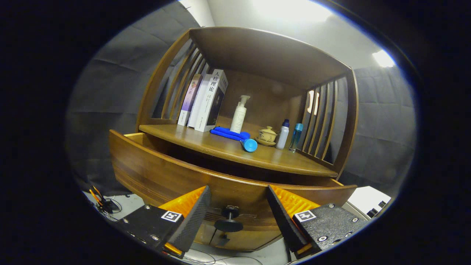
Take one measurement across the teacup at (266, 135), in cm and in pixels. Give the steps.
True span ≈ 7.2 cm
Edges: (258, 133), (275, 138)
Apparent span = √((275 - 258)² + (138 - 133)²) = 18 px
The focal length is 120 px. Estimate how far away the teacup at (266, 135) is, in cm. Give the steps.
Distance = focal length · true span / apparent span = 120 · 7.2 / 18 = 48.0 cm
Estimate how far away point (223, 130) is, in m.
0.426
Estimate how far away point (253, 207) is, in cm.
14.6
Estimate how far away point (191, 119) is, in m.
0.404
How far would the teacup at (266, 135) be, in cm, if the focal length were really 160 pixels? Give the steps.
Distance = focal length · true span / apparent span = 160 · 7.2 / 18 = 64.0 cm
